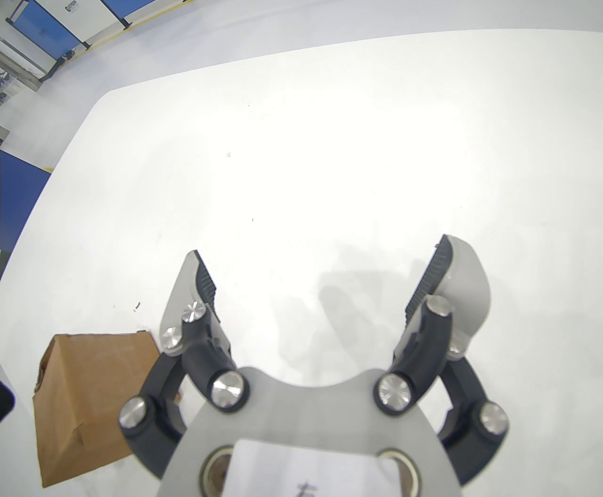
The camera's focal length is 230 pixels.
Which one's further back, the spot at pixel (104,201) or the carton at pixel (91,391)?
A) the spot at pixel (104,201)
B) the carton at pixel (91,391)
A
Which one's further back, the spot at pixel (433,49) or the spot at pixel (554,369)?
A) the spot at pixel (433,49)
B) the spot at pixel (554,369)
A
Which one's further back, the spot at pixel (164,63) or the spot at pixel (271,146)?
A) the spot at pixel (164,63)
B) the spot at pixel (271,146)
A
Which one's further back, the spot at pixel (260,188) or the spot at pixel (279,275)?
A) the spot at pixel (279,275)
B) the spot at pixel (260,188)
B
